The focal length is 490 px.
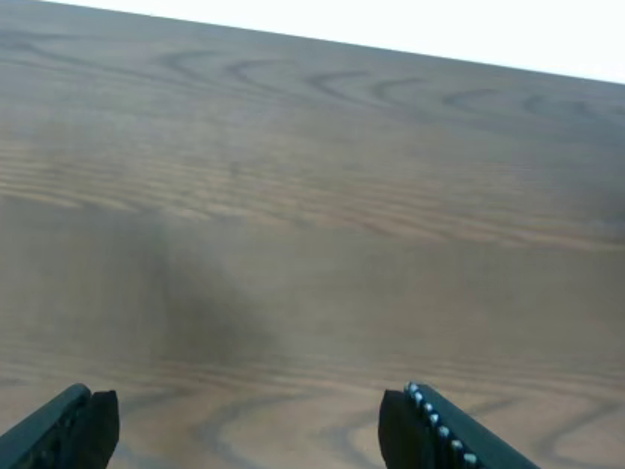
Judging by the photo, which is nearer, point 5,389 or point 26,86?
point 5,389

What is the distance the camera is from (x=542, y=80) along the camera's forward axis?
0.82 m

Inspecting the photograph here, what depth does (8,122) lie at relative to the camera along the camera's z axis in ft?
1.67

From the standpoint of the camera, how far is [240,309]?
46.0cm

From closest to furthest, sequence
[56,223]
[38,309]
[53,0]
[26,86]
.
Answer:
1. [38,309]
2. [56,223]
3. [26,86]
4. [53,0]

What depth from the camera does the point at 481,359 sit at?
1.643ft

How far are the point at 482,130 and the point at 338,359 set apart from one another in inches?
16.47

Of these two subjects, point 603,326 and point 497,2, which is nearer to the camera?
point 603,326

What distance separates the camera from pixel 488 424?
463 millimetres

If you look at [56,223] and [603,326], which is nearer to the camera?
[56,223]

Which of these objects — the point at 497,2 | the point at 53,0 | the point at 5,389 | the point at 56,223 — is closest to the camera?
the point at 5,389

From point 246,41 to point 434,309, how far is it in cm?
45.1

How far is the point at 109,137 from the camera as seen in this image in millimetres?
533

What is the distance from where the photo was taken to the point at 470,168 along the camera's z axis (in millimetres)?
659

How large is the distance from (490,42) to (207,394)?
2.213 ft

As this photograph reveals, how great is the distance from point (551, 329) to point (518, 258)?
87 mm

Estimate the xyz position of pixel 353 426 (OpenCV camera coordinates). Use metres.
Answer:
(0.034, 0.165, 0.428)

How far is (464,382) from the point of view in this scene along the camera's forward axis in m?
0.48

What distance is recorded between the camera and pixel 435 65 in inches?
30.47

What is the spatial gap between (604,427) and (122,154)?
558 mm

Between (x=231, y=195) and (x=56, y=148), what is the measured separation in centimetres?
19.9

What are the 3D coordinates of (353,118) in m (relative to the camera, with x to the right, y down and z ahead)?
(0.051, -0.152, 0.656)

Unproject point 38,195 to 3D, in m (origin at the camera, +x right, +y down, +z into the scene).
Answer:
(-0.279, -0.040, 0.468)
